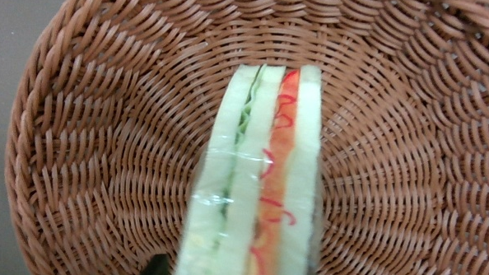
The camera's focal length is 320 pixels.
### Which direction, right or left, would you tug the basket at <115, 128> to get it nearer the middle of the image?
Right.

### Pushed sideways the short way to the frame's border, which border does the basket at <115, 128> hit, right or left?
Left.

